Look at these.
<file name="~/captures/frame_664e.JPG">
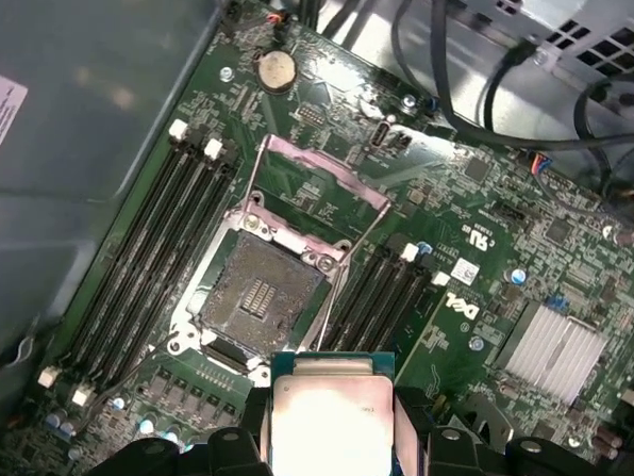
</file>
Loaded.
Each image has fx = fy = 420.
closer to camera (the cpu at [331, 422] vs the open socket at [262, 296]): the cpu
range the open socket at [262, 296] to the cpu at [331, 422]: 9.9 cm
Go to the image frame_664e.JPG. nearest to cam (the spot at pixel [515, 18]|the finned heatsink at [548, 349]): the spot at pixel [515, 18]
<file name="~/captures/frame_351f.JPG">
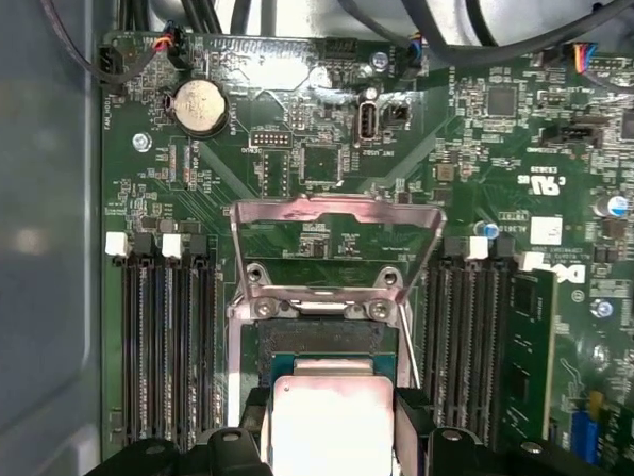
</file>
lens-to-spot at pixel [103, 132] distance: 16.9 cm
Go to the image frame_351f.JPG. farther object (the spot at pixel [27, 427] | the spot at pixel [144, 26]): the spot at pixel [144, 26]
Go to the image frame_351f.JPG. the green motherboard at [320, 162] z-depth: 17.5 cm
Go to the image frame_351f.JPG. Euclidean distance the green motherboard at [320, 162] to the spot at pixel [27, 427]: 13.8 cm
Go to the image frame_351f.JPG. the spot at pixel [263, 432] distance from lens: 12.2 cm
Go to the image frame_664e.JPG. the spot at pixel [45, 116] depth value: 14.1 cm
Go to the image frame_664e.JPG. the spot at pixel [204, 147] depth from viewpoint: 22.1 cm
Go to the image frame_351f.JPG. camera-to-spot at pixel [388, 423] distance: 14.9 cm
